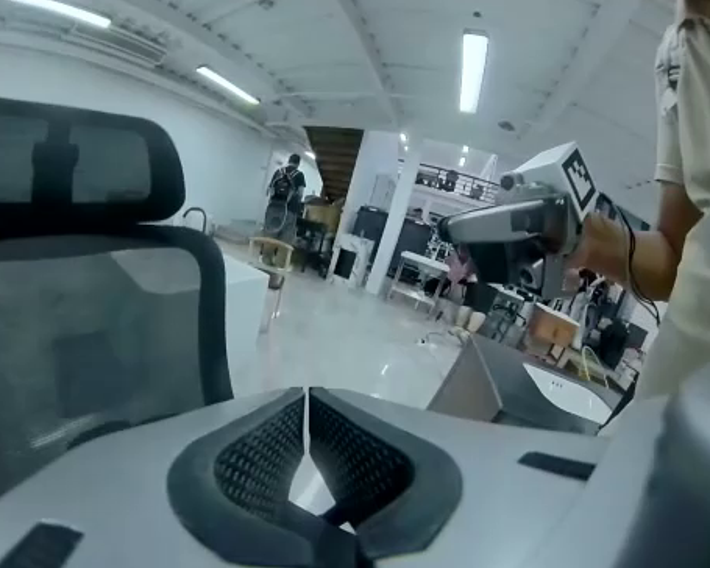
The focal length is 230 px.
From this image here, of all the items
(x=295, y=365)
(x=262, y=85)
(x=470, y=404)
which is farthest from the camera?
(x=262, y=85)

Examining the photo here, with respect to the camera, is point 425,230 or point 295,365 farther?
point 425,230

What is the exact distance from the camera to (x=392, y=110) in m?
2.880

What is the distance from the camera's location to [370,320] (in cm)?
270.6

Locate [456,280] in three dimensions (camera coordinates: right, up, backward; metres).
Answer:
(1.543, 0.050, -3.570)

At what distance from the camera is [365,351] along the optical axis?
203.6 cm

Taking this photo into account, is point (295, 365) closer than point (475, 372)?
No

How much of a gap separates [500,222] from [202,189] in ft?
16.420

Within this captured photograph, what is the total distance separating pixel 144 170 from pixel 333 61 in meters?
3.194

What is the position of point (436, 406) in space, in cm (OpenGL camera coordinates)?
(33.9, -49.0, -90.7)

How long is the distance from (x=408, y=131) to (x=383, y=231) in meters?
1.653

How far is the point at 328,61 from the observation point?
7.181ft

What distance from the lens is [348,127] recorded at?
11.738 ft

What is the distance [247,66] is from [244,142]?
2294mm

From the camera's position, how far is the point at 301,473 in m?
0.857

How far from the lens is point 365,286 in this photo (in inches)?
152.98

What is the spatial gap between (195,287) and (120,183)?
0.209m

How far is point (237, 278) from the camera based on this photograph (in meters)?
1.178

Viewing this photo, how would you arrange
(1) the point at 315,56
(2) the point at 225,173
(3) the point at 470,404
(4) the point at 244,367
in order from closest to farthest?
1. (3) the point at 470,404
2. (4) the point at 244,367
3. (1) the point at 315,56
4. (2) the point at 225,173

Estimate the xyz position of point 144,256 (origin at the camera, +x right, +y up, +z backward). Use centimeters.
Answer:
(-30.9, 3.8, -26.2)

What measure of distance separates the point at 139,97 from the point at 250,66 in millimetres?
1844

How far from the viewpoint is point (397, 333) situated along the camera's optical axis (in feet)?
8.532

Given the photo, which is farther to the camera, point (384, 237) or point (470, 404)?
point (384, 237)
